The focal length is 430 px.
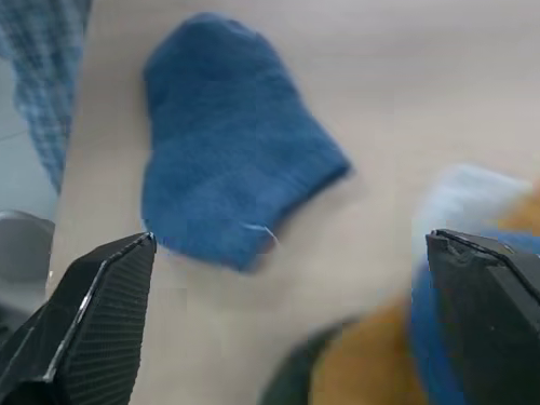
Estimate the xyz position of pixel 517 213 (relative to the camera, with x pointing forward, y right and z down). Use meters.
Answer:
(0.156, 0.089, 0.004)

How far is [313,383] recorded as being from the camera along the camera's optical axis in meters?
0.130

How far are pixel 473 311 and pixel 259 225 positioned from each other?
98 mm

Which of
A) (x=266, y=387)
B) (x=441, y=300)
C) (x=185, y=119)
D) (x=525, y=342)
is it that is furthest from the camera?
(x=185, y=119)

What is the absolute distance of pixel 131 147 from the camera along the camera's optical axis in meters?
0.207

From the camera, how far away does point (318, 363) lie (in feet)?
0.454

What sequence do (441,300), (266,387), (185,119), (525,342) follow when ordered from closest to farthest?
(525,342) → (441,300) → (266,387) → (185,119)

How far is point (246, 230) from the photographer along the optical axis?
16.7cm

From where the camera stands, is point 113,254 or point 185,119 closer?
point 113,254

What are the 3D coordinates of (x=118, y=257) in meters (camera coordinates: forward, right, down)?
(0.079, -0.029, 0.010)

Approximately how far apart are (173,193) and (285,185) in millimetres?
48

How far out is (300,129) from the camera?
0.649 feet

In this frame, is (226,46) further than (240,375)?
Yes

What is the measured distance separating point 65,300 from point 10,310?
0.316 metres

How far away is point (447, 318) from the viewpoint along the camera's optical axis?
0.306ft

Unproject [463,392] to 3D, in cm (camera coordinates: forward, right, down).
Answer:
(8.4, 3.8, 3.7)

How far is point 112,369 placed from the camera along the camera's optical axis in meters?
0.072

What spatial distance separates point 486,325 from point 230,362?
10.1 cm

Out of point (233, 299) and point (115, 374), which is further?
point (233, 299)

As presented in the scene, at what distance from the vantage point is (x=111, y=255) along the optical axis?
7.9 centimetres

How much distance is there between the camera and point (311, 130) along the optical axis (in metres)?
0.198

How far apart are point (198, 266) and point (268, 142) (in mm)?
64
